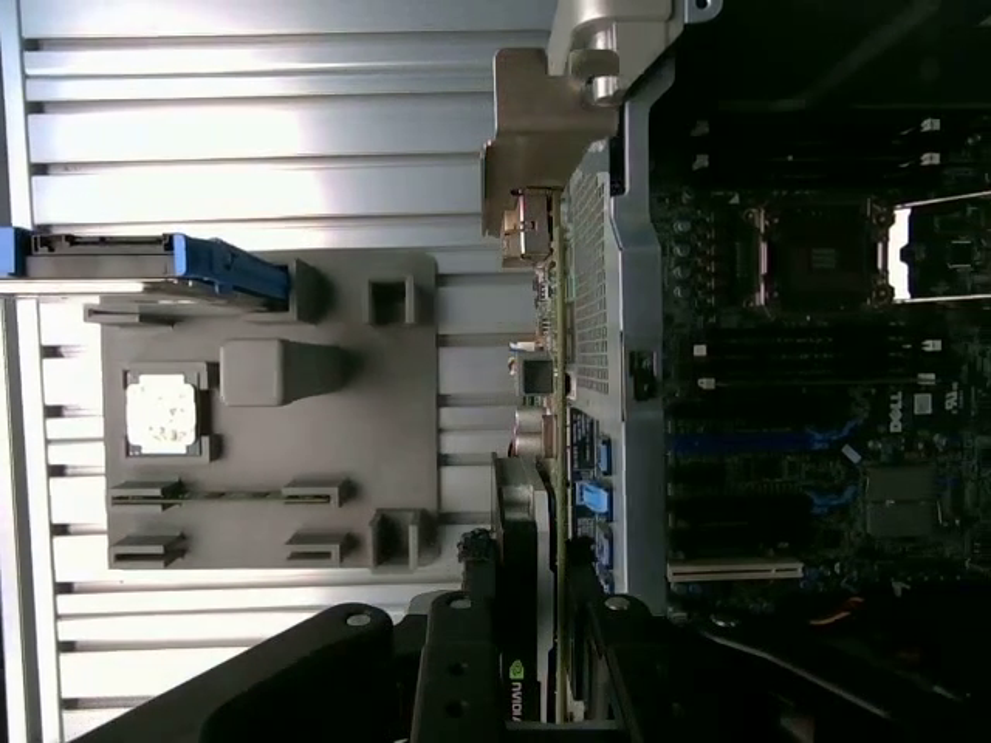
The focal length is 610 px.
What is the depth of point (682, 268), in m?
0.38
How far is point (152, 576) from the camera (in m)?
0.41
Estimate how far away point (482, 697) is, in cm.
7.7
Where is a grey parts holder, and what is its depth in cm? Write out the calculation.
Pixel: (256, 429)
Endpoints: (105, 412), (436, 409)
Size in the image = √((436 - 105)² + (412 - 409)²) = 331 px
Physical size ≈ 21.7 cm
Depth = focal length · physical size / size in the image = 610 · 21.7 / 331 = 40.0 cm
